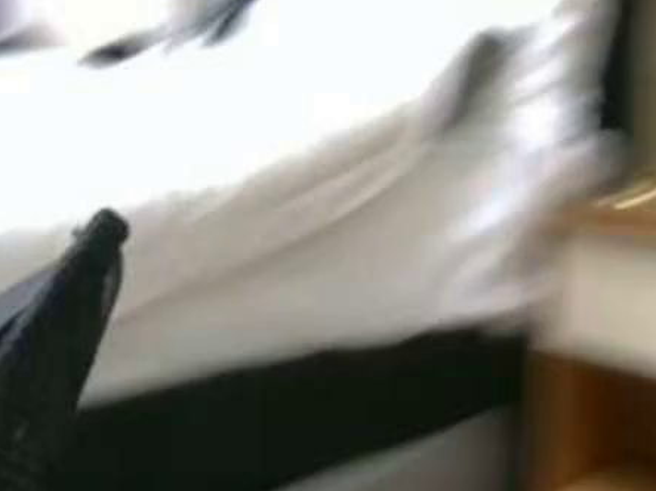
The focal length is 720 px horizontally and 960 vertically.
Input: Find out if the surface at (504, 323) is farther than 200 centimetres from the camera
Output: No.
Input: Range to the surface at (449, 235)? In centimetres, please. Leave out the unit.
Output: 103.8
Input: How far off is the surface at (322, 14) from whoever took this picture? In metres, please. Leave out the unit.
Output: 1.073
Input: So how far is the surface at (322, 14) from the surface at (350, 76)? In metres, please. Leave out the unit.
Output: 0.172
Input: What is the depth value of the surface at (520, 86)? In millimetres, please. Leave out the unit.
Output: 1228
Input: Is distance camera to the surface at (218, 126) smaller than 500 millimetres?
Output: No.
